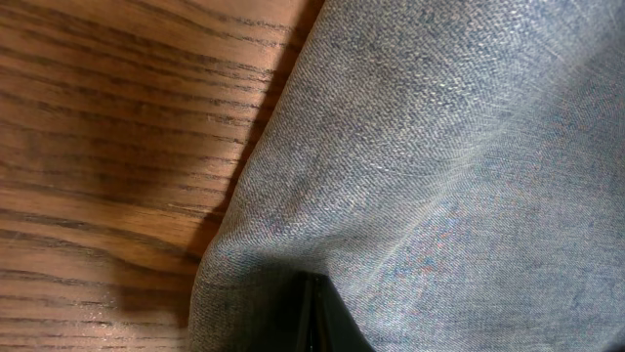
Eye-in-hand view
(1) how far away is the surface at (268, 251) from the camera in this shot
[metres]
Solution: 0.082 metres
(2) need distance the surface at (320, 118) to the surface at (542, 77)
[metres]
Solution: 0.066 metres
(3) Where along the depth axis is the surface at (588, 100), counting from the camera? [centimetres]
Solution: 10.4 centimetres
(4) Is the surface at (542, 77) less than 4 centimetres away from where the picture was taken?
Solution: no
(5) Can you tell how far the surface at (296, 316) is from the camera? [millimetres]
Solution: 67 millimetres
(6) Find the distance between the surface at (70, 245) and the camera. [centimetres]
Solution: 7.7 centimetres
